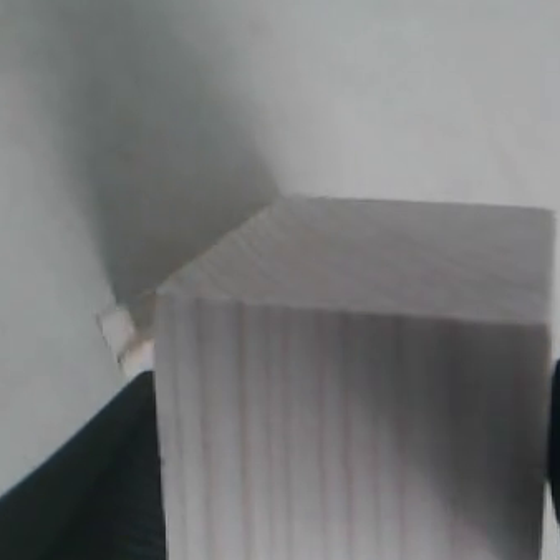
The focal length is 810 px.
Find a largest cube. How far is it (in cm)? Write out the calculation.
Location: (352, 350)
Edges: (159, 413), (545, 413)
Size in the image = 545 − 159 = 386 px
Actual size ≈ 4.8 cm
Distance from the camera = focal length × actual size ÷ size in the image = 810 × 4.8 ÷ 386 = 10.1 cm
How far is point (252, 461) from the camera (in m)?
0.10
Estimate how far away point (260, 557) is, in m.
0.11
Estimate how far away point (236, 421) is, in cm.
10.4
